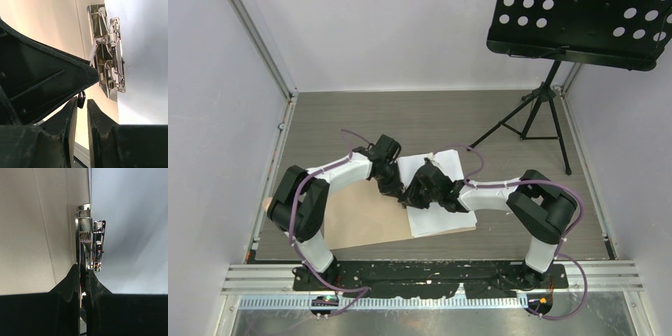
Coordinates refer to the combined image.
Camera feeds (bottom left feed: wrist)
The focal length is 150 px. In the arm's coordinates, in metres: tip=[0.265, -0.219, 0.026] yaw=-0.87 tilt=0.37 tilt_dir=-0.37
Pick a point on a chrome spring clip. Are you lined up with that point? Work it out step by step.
Chrome spring clip: at (95, 245)
Going straight down, the gripper lands at: (81, 264)
Error right in the picture ≈ 0.015 m
Error up in the picture ≈ 0.019 m
Picture right, in the arm's axes = (cos(yaw), sin(yaw)) = (cos(-0.87), sin(-0.87)) = (0.645, -0.764)
Picture up, in the arm's axes = (-sin(yaw), cos(yaw)) = (0.764, 0.645)
Move = error right × picture right + error up × picture up = 0.015 × (0.645, -0.764) + 0.019 × (0.764, 0.645) = (0.024, 0.001) m
Goal = tip + move = (0.265, -0.219) + (0.024, 0.001) = (0.289, -0.218) m
Distance to move = √(0.024² + 0.001²) = 0.024 m
Lined up (within 0.02 m)? 0.024 ≥ 0.02, so no
